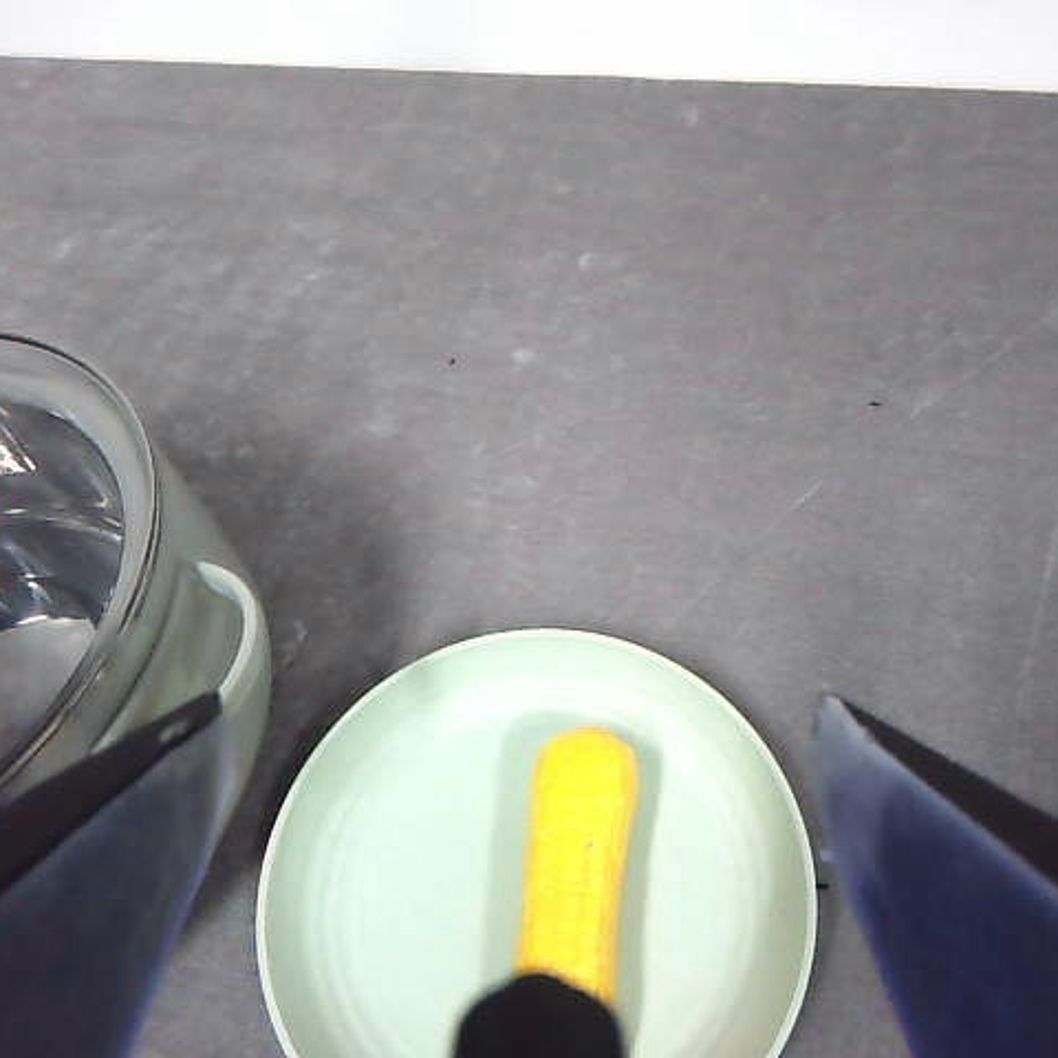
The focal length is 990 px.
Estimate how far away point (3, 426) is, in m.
0.406
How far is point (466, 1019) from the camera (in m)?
0.353
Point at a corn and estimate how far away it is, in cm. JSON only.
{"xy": [585, 772], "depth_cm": 36.4}
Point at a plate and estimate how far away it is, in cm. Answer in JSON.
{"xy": [395, 858], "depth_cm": 38.9}
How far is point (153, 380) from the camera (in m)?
0.575
